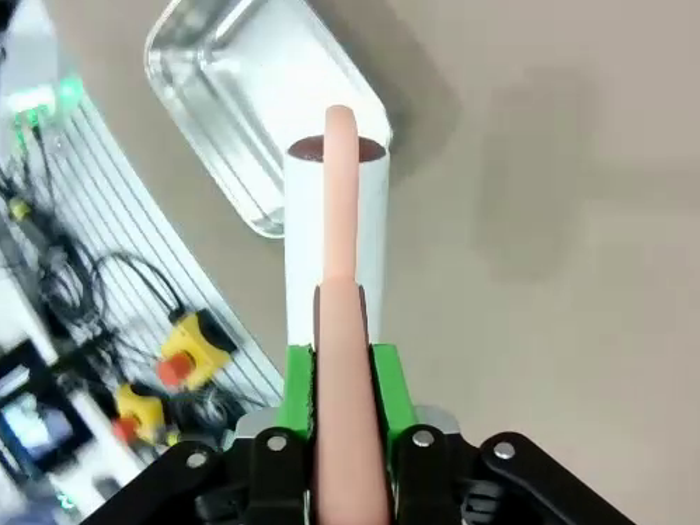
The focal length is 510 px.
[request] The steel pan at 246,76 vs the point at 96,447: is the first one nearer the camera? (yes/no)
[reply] yes
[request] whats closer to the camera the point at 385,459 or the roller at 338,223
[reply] the point at 385,459
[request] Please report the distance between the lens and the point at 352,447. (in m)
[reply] 0.119 m
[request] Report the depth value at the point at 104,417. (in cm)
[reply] 86.3 cm
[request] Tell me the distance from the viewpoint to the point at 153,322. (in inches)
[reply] 29.1 in
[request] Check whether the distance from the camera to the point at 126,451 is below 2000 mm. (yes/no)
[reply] yes
